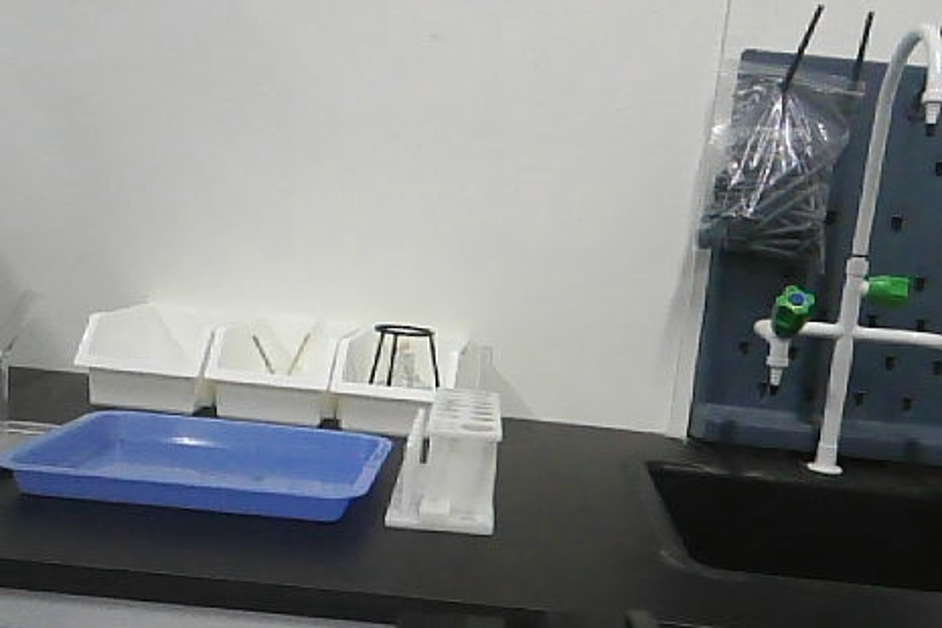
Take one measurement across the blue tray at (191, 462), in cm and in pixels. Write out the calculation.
Physical size ≈ 32.6 cm
Edges: (20, 446), (373, 479)
Size in pixels = √((373 - 20)² + (479 - 446)²) = 355 px
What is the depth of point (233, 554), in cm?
79.5
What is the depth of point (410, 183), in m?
1.430
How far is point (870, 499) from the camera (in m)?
1.276
